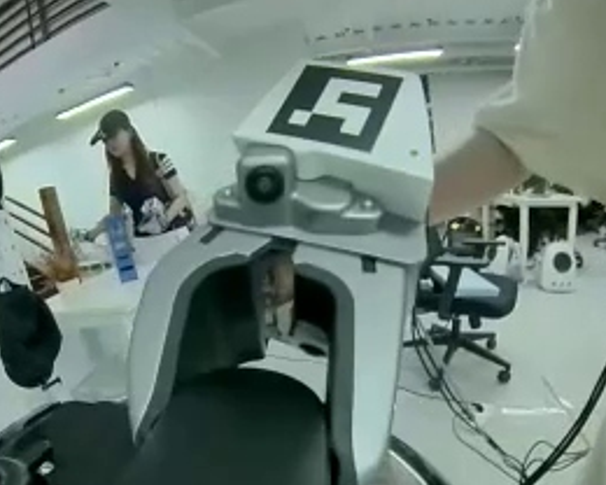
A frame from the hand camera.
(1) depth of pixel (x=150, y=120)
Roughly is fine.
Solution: Approximately 14 ft.
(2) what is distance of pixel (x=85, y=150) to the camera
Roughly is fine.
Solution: Approximately 14 ft.
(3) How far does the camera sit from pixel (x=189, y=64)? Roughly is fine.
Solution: Approximately 14 ft.
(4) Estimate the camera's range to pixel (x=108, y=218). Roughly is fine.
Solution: Approximately 4 ft.
